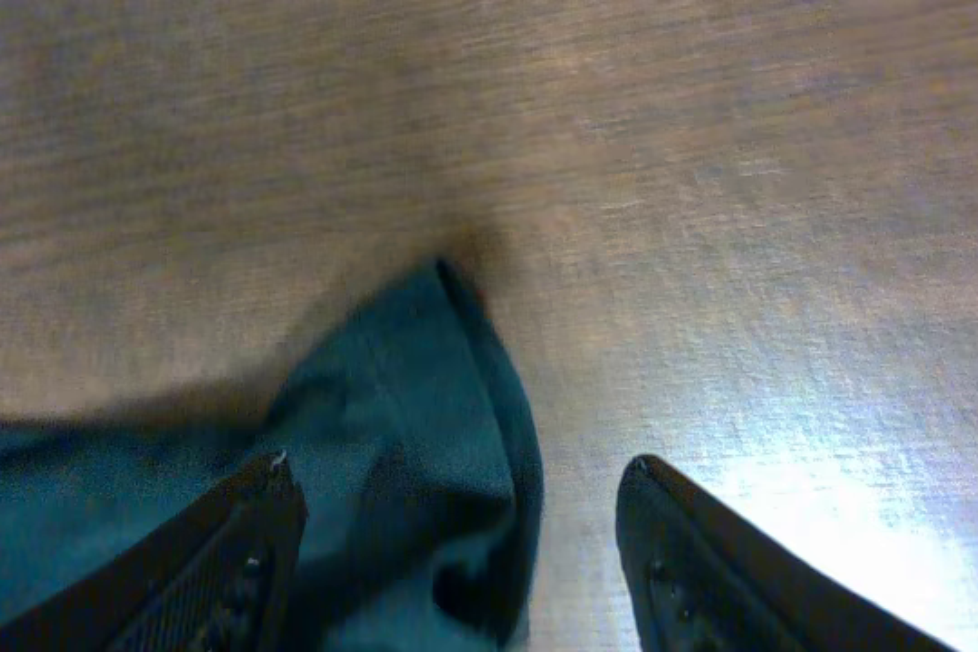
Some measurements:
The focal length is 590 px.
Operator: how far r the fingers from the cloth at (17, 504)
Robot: Around 139 millimetres.
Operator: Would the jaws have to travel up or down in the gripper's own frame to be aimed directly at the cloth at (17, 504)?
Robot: Down.
